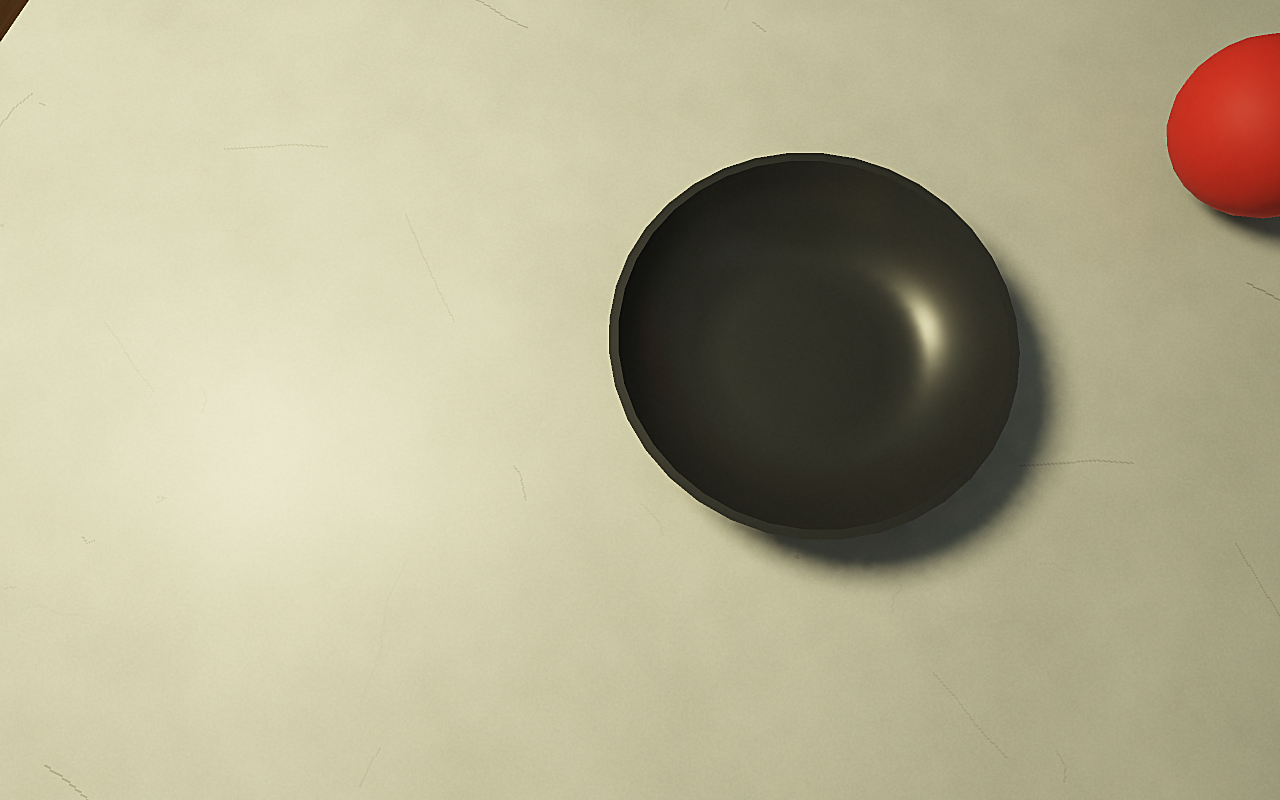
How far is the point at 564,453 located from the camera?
35.5 cm

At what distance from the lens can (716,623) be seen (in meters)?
0.34

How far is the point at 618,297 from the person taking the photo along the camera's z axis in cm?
34.3

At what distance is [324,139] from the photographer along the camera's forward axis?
1.272 feet

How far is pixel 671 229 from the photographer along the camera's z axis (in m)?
0.35

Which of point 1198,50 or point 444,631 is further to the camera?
point 1198,50

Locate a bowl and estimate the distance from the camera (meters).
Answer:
(814, 346), 0.361 meters

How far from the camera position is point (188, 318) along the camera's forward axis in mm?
368

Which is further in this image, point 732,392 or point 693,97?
point 693,97

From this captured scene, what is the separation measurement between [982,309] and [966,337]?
10 millimetres

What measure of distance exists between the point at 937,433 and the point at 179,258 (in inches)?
10.42

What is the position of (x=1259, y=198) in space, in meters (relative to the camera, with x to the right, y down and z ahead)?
(0.200, -0.065, 0.347)

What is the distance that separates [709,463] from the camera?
341 mm

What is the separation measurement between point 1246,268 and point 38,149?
430mm

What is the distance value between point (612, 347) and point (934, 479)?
108mm

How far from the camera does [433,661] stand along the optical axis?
336 millimetres

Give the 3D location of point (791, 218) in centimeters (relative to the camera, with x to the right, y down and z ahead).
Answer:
(5.2, -6.2, 36.7)

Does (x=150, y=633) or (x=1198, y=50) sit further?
(x=1198, y=50)
